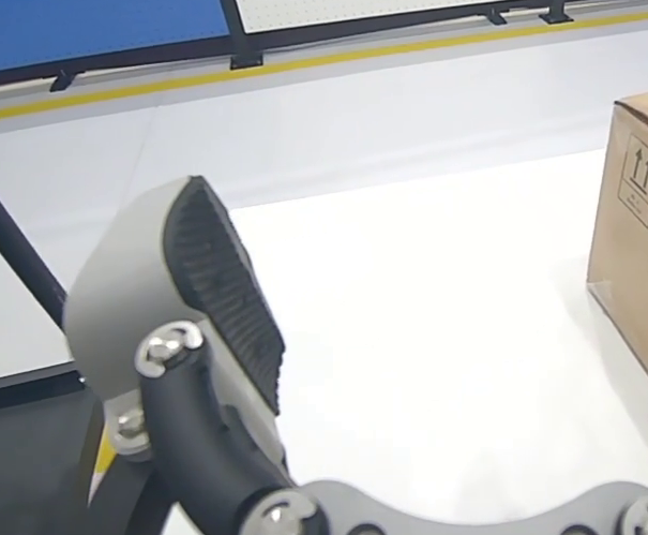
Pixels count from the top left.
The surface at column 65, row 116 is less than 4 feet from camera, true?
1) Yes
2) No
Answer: 2
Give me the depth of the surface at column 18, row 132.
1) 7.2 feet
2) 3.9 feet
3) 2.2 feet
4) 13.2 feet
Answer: 1
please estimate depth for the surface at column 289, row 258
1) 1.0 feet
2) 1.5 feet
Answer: 2
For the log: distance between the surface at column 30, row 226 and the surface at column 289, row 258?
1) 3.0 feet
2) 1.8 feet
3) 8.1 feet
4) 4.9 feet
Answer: 4
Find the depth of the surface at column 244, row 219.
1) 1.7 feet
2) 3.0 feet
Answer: 1
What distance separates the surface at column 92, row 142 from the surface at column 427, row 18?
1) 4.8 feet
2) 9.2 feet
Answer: 1
